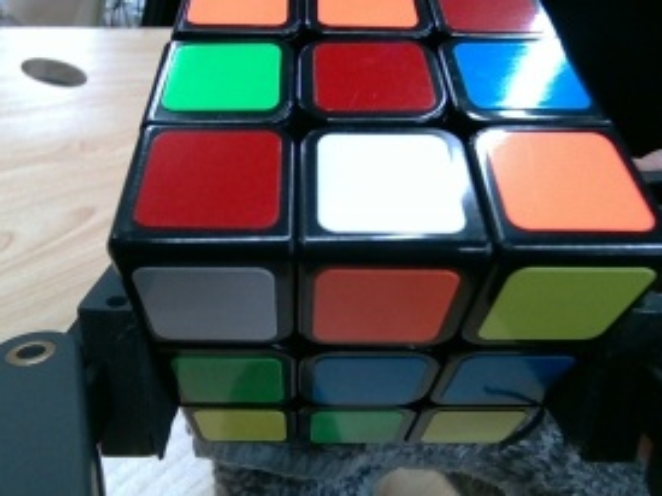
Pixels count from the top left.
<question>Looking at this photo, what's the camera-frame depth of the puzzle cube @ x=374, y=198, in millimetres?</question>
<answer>Around 64 mm.</answer>
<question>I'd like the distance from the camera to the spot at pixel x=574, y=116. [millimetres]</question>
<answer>Around 74 mm.</answer>
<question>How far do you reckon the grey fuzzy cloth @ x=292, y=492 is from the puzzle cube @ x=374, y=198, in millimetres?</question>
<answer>Around 109 mm.</answer>
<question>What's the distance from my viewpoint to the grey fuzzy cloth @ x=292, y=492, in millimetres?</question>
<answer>Around 143 mm.</answer>
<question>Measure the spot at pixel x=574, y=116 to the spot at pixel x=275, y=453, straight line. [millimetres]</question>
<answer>Around 92 mm.</answer>
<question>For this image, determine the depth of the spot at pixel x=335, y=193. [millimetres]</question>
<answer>Around 64 mm.</answer>
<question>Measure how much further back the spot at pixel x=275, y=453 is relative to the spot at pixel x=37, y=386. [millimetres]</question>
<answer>Around 58 mm.</answer>
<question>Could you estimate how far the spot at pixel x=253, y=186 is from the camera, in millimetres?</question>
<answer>Around 64 mm.</answer>
